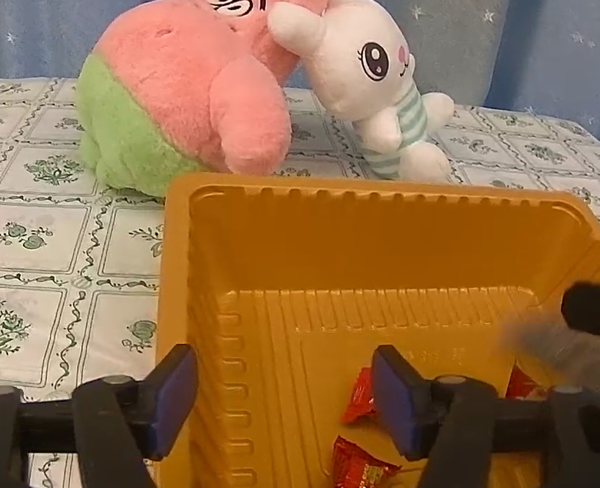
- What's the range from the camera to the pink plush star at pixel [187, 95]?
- 32.4 centimeters.
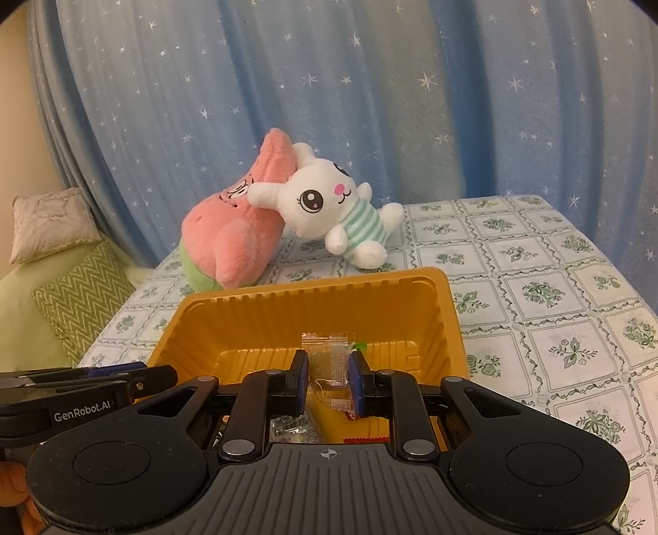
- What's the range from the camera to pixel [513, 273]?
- 32.9 centimeters.
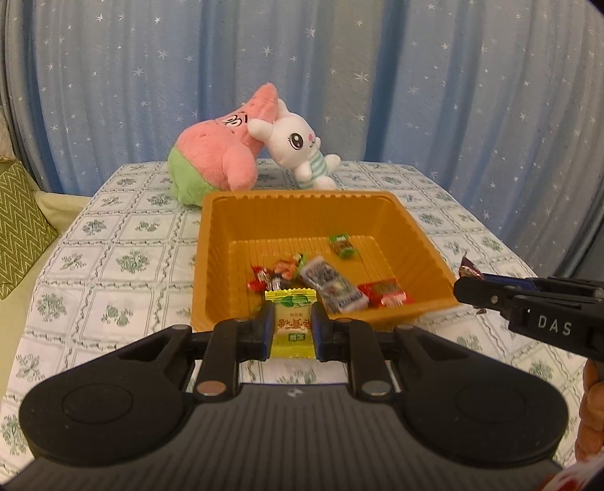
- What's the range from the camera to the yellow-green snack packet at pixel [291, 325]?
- 13.8 centimeters.
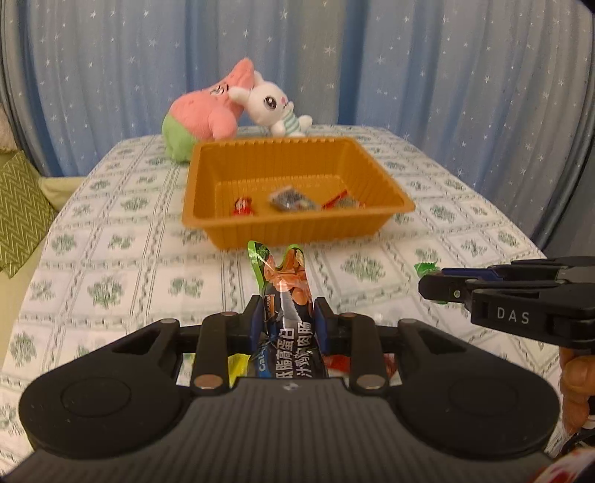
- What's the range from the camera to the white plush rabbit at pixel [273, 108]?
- 50.9 centimeters.
